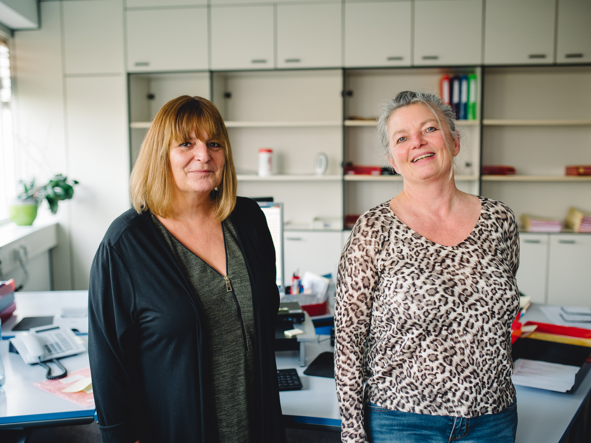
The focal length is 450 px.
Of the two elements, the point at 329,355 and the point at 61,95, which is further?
the point at 61,95

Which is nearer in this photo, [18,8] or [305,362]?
[305,362]

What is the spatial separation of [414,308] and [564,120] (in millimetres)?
3064

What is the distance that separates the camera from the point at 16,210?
11.4 ft

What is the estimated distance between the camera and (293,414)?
1.39m

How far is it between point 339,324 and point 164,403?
49 cm

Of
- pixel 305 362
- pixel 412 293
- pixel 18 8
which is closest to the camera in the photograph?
pixel 412 293

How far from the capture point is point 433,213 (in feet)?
4.13

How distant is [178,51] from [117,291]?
2.91 metres

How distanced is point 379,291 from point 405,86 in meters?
3.04

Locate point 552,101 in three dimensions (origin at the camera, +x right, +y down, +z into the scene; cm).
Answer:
(212, -99, 370)

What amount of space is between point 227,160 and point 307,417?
0.82 metres

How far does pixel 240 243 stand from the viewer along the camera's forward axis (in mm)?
1322

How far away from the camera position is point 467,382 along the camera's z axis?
3.60 feet

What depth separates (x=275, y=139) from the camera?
390 centimetres

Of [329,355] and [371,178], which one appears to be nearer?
[329,355]

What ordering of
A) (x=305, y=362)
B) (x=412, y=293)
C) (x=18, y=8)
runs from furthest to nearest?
(x=18, y=8), (x=305, y=362), (x=412, y=293)

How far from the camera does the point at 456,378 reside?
1.09 meters

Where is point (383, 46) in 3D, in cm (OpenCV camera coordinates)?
(67, -133, 340)

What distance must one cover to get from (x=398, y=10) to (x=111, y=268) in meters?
3.08

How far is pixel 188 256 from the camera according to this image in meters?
1.22

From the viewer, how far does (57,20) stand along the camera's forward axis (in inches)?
146

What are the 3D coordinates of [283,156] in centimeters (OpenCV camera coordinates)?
(-10, -57, 391)
